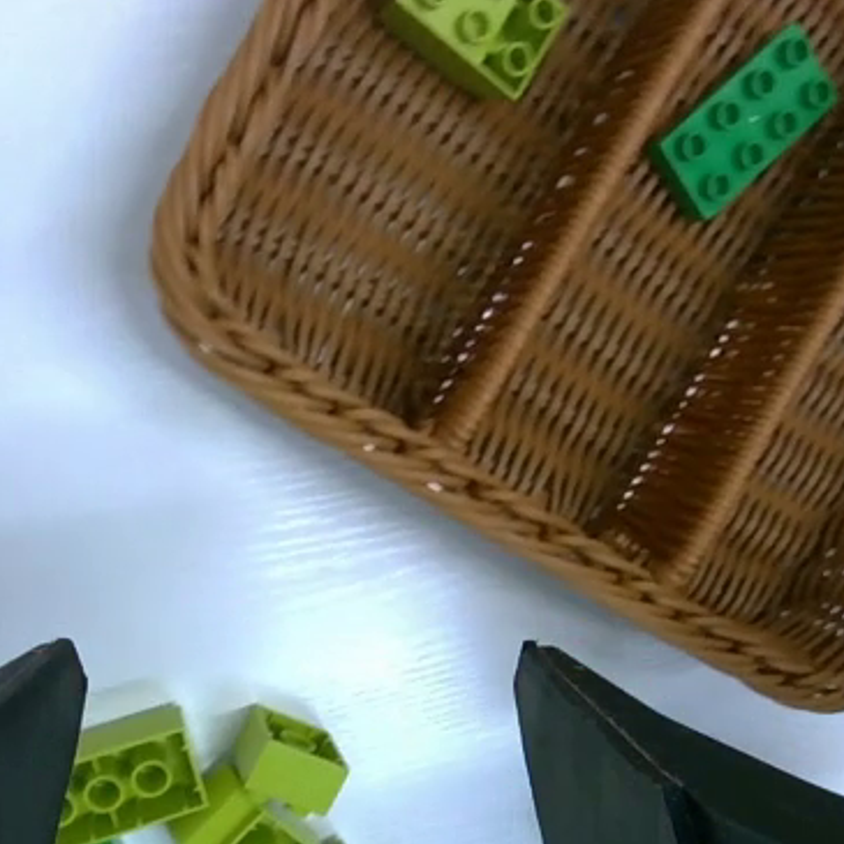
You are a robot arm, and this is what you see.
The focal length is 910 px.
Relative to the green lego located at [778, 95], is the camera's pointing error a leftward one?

yes

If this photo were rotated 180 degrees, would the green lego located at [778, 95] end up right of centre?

no

